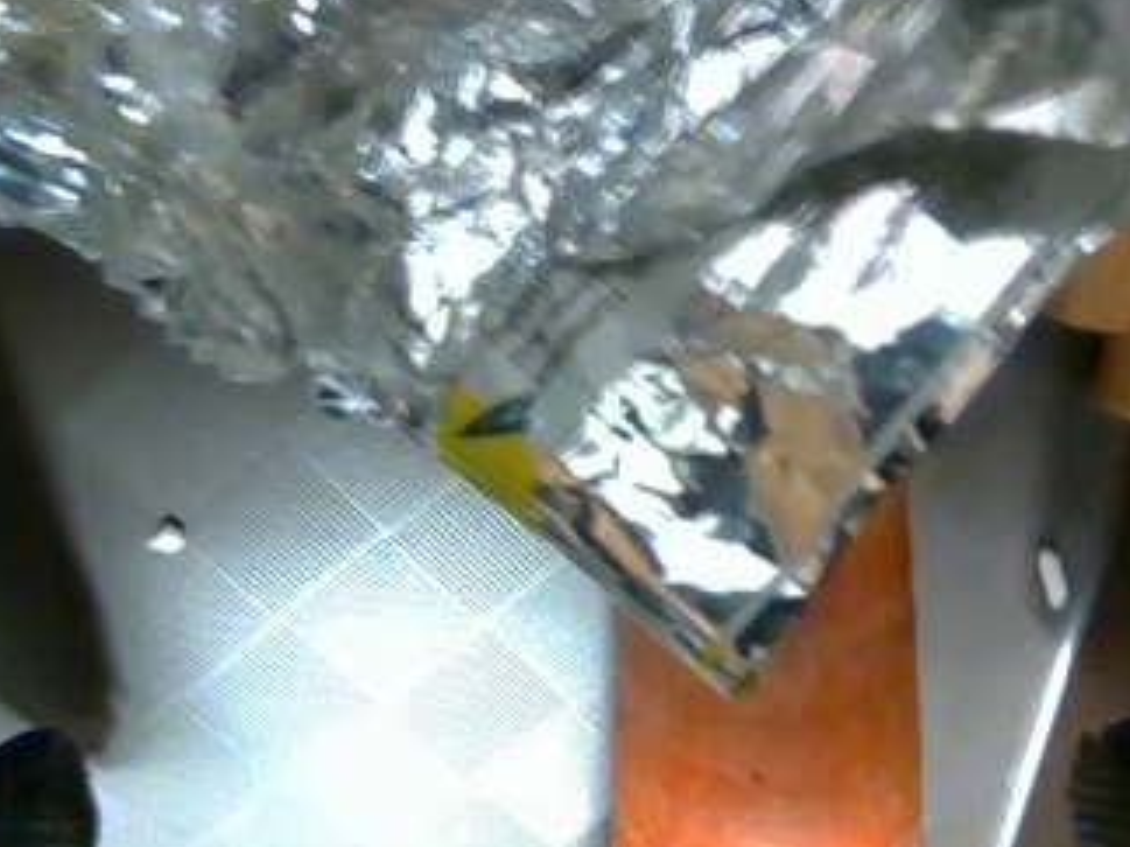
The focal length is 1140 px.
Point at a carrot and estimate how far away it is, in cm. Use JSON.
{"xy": [767, 778], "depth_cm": 8.1}
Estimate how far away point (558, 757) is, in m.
0.107
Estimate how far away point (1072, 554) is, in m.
0.105
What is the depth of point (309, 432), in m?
0.092
